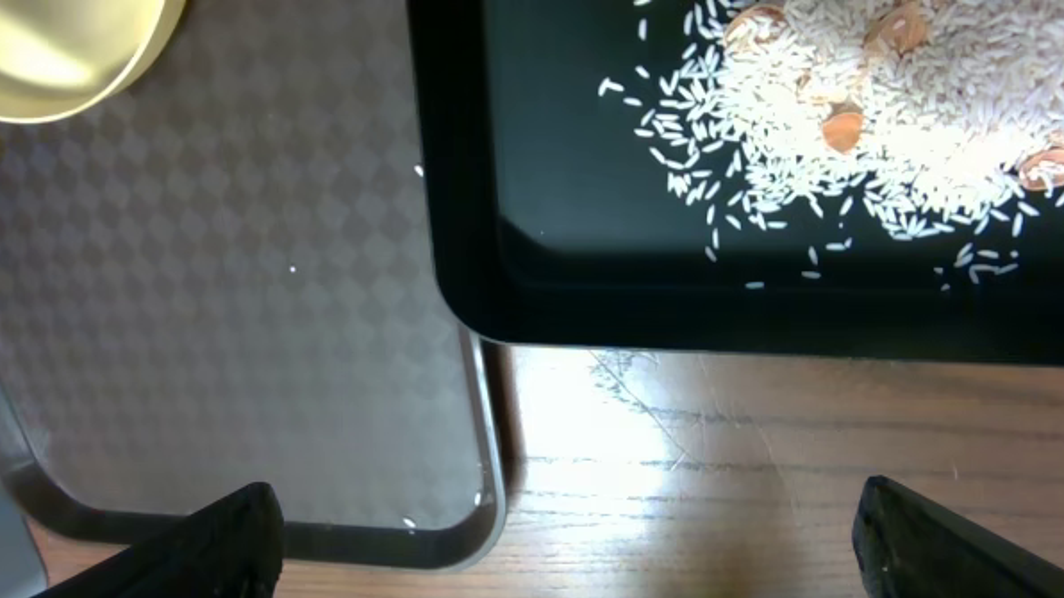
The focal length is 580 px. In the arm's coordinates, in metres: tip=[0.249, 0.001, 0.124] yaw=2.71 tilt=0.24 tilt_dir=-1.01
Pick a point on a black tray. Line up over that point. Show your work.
Black tray: at (572, 266)
Going straight down, the gripper lands at: (625, 323)
Error right in the image: about -0.023 m
Error up in the image: about 0.014 m
Image right, in the arm's axes = (cos(yaw), sin(yaw)) = (cos(2.71), sin(2.71)) = (-0.908, 0.418)
Image up, in the arm's axes = (-sin(yaw), cos(yaw)) = (-0.418, -0.908)
Move = error right * image right + error up * image up = -0.023 * (-0.908, 0.418) + 0.014 * (-0.418, -0.908) = (0.015, -0.022) m
New position = tip + move = (0.249, 0.001) + (0.015, -0.022) = (0.264, -0.021) m
Distance to move = sqrt(0.015^2 + (-0.022)^2) = 0.027 m
Lined up already (within 0.02 m)? 0.027 >= 0.02, so no
